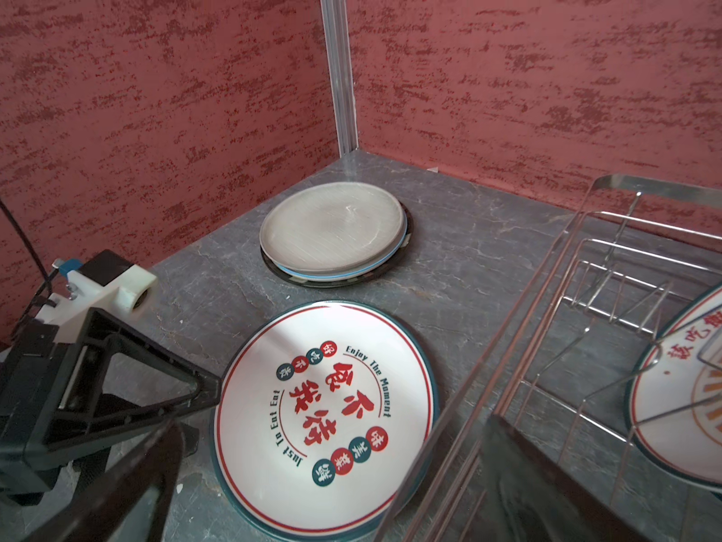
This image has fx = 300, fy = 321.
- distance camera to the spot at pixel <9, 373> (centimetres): 14
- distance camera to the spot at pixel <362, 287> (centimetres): 40
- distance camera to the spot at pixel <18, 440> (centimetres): 12
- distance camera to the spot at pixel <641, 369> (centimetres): 28
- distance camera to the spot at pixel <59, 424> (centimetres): 14
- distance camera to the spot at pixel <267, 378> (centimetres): 29
